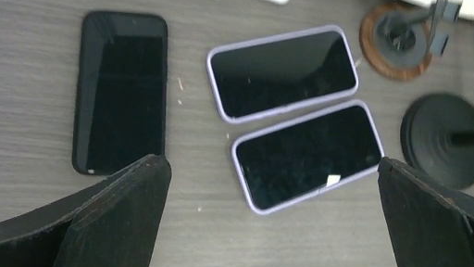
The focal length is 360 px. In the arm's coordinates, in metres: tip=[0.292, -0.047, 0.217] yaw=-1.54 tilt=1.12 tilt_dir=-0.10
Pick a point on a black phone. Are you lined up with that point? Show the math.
Black phone: pixel (118, 130)
Spot straight below the gripper: (221, 183)
Gap right in the image ≈ -0.092 m
Gap up in the image ≈ 0.045 m
Image right, in the arm's axes = (cos(yaw), sin(yaw)) = (cos(-1.54), sin(-1.54)) = (0.031, -1.000)
Image up, in the arm's axes = (-sin(yaw), cos(yaw)) = (1.000, 0.031)
Move = gap right × image right + gap up × image up = -0.092 × (0.031, -1.000) + 0.045 × (1.000, 0.031) = (0.042, 0.093) m
Target = tip + move = (0.292, -0.047) + (0.042, 0.093) = (0.334, 0.046) m
Length of the move = √(0.042² + 0.093²) = 0.102 m
Lined up (within 0.02 m)? 0.102 ≥ 0.02, so no
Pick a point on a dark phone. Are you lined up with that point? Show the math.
Dark phone: pixel (287, 162)
Spot straight below the gripper: (221, 183)
Gap right in the image ≈ 0.062 m
Gap up in the image ≈ 0.020 m
Image right, in the arm's axes = (cos(yaw), sin(yaw)) = (cos(-1.54), sin(-1.54)) = (0.031, -1.000)
Image up, in the arm's axes = (-sin(yaw), cos(yaw)) = (1.000, 0.031)
Move = gap right × image right + gap up × image up = 0.062 × (0.031, -1.000) + 0.020 × (1.000, 0.031) = (0.022, -0.061) m
Target = tip + move = (0.292, -0.047) + (0.022, -0.061) = (0.314, -0.108) m
Length of the move = √(0.022² + (-0.061)²) = 0.065 m
Lined up (within 0.02 m)? 0.065 ≥ 0.02, so no
